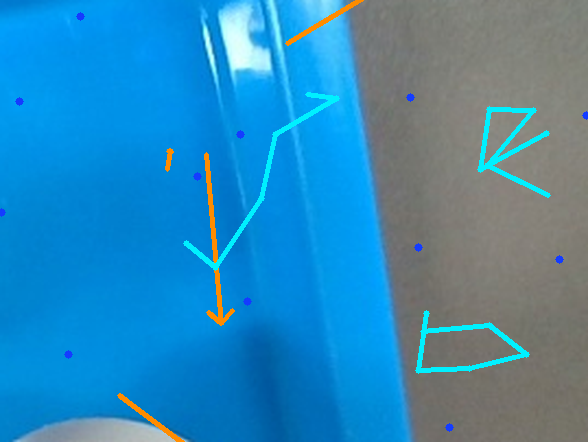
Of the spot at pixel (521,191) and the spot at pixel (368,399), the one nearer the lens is the spot at pixel (368,399).
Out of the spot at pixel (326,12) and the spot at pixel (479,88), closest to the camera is the spot at pixel (326,12).
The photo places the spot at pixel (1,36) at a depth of 18.0 cm.
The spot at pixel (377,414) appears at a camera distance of 17.2 cm.
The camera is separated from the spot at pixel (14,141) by 18.4 cm.
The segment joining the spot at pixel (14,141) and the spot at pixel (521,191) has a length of 11.3 cm.
